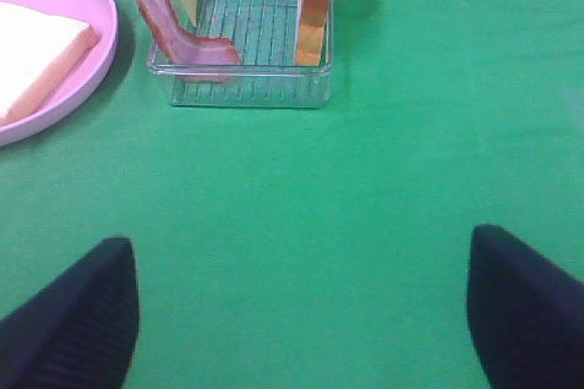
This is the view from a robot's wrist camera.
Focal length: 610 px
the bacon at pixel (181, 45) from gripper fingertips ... 15.3 inches
